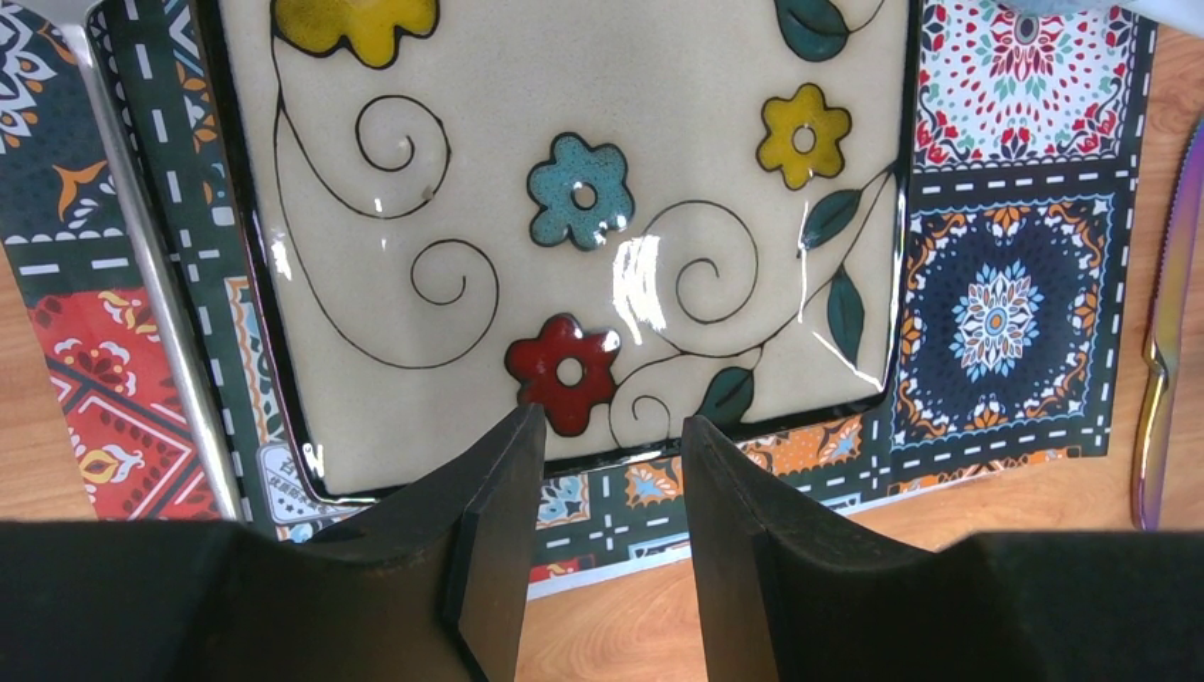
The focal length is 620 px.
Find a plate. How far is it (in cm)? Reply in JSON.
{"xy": [570, 199], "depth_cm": 19.3}
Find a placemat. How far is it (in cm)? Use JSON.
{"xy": [1034, 84], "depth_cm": 24.2}
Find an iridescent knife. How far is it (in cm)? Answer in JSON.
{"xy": [1164, 334], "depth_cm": 30.2}
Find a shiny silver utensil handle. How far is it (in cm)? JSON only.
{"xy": [156, 269], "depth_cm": 17.1}
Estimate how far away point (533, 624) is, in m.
0.24
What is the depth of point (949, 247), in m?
0.25
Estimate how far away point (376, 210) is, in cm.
17.8
